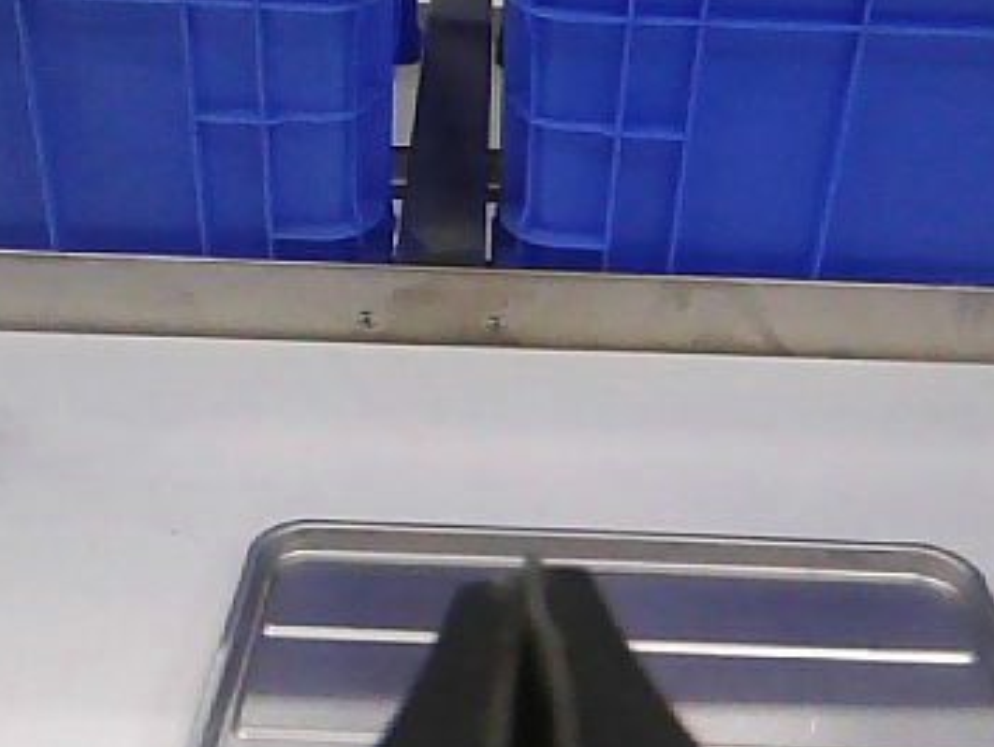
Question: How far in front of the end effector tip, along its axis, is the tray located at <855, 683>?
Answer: 247 millimeters

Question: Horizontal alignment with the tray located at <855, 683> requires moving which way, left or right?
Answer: Right

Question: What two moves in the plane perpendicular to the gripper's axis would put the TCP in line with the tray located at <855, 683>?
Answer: Right: 100 millimeters, down: 178 millimeters

